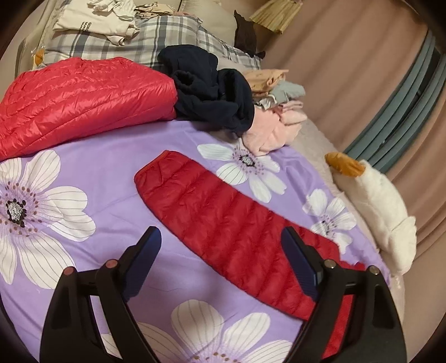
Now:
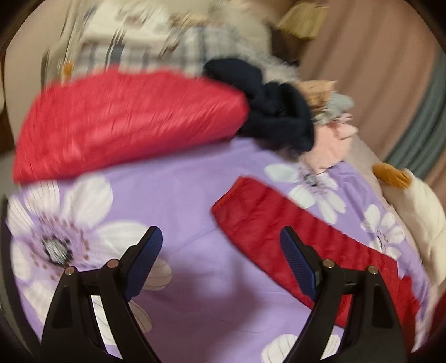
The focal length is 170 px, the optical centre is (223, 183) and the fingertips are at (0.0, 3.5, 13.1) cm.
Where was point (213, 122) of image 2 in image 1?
[143, 103]
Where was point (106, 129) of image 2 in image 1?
[58, 110]
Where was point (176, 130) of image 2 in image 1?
[111, 110]
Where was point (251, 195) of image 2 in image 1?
[169, 166]
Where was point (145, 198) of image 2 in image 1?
[84, 168]
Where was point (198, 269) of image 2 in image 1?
[116, 226]
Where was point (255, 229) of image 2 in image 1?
[169, 196]
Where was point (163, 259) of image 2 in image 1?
[90, 217]
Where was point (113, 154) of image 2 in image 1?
[62, 132]
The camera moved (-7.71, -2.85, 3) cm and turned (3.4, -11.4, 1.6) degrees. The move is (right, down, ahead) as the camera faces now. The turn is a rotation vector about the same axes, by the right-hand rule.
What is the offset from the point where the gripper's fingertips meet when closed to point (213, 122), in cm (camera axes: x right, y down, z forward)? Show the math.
Same point in image 1: (143, 103)
Lens distortion: too large to triangulate
Depth by eye ≈ 26.2 cm
Right of the camera ≈ -1.6 cm
Down from the camera ≈ -9.9 cm
Offset = (right, down, depth) - fingertips = (-1.6, -9.9, 26.2) - (0.0, 3.5, 13.1) = (-1.6, -13.4, 13.1) cm
Between the fingers? no
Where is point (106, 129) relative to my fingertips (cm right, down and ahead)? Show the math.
Same point in image 1: (58, 110)
Lens distortion: too large to triangulate
Depth by eye ≈ 19.5 cm
Right of the camera ≈ -17.1 cm
Down from the camera ≈ -7.9 cm
Offset = (right, down, depth) - fingertips = (-17.1, -7.9, 19.5) - (0.0, 3.5, 13.1) = (-17.1, -11.4, 6.4) cm
Between the fingers? no
